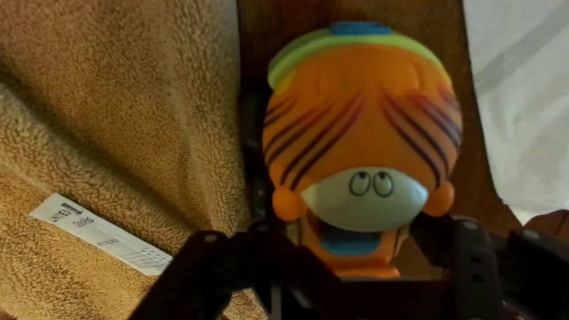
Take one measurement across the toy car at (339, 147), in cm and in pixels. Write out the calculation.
Real size: about 7.5 cm
Opposite edges: (261, 141), (458, 157)
Size in the image = sqrt((458 - 261)^2 + (157 - 141)^2) = 198 px
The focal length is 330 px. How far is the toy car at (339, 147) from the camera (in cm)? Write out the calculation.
Distance from the camera = focal length * real size / size in the image = 330 * 7.5 / 198 = 12.5 cm
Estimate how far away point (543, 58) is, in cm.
15.0
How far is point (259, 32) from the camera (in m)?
0.142
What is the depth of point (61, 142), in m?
0.148
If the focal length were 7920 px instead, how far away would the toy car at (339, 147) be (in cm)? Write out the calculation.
Distance from the camera = focal length * real size / size in the image = 7920 * 7.5 / 198 = 300.0 cm
